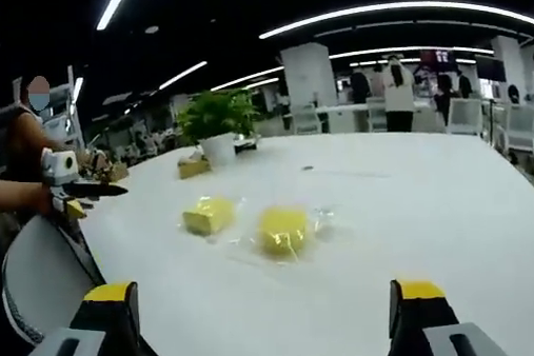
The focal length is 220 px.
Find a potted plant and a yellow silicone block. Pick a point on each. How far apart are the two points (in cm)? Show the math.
Potted plant: pixel (217, 116), depth ≈ 86.0 cm
Yellow silicone block: pixel (211, 216), depth ≈ 40.0 cm
Gap across the image ≈ 35.4 cm
Depth gap = 86.0 - 40.0 = 46.0 cm
Total distance = sqrt(gap across the image^2 + depth gap^2) = sqrt(35.4^2 + 46.0^2) = 58.0 cm
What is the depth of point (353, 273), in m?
0.247
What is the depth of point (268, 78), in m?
5.216
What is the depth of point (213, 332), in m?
0.203
